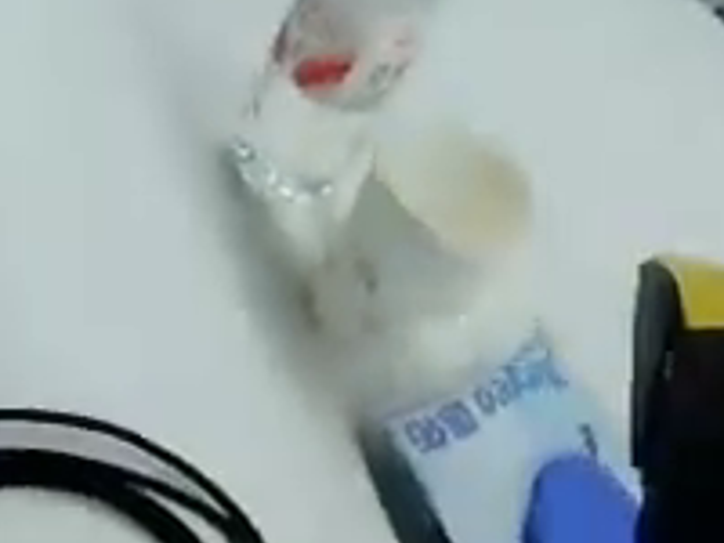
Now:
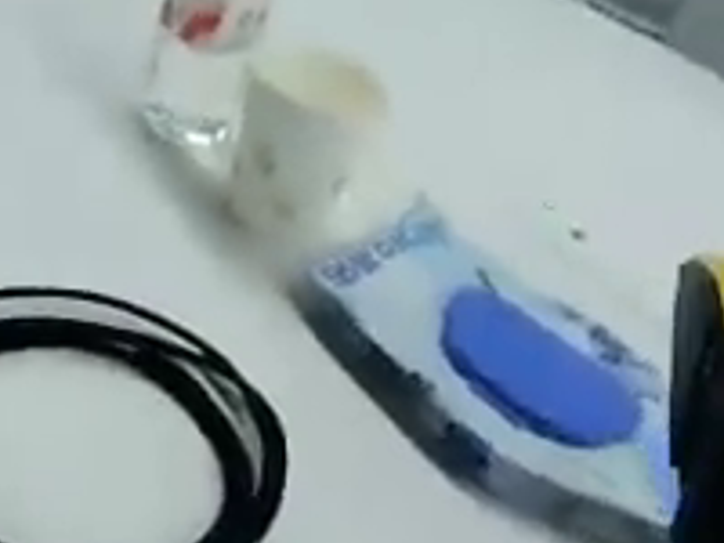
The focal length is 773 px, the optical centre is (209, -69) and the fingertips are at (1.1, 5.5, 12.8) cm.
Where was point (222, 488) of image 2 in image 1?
out of view
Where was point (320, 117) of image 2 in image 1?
[447, 249]
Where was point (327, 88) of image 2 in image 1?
[463, 202]
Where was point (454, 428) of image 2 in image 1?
out of view
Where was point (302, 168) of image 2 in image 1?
[410, 290]
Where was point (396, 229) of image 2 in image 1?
[505, 371]
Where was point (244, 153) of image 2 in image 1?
[343, 249]
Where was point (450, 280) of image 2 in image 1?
[550, 441]
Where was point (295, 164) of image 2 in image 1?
[402, 285]
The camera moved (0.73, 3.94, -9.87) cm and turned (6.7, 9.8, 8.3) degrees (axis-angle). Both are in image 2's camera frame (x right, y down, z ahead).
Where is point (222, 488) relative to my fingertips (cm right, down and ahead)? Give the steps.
In image 1: out of view, so can't triangulate
Depth ≈ 20.9 cm
Right of the camera ≈ 0.4 cm
Down from the camera ≈ 18.6 cm
From the fingertips = (right, down, depth) − fingertips = (0.4, 18.6, 20.9) − (1.1, 5.5, 12.8) = (-0.7, 13.1, 8.1) cm
If I closed now, would that point be between the fingertips? no
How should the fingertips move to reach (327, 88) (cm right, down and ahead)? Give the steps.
In image 1: (463, 202)
Lens distortion: significant, but it mostly cancels in the depth
Without the rotation = (463, 202) rotated by (-6.7, -9.8, -8.3) degrees = (374, 262)
Shift in y = 262 − 88 = 174 px
Pixels from centre = 262 − (-69) = 331 px
Depth = (focal length × move down − pixels from centre × move ahead) / shift = (773 × 3.94 − 331 × (-9.87)) / 174 = (3045.62 − (-3266.97)) / 174 = 6312.59 / 174 = 36.3 cm
Right of the camera ≈ 5.7 cm
Down from the camera ≈ 7.5 cm
From the fingertips = (right, down, depth) − fingertips = (5.7, 7.5, 36.3) − (1.1, 5.5, 12.8) = (4.6, 2.0, 23.5) cm
If I closed now, would that point be between the fingertips? no
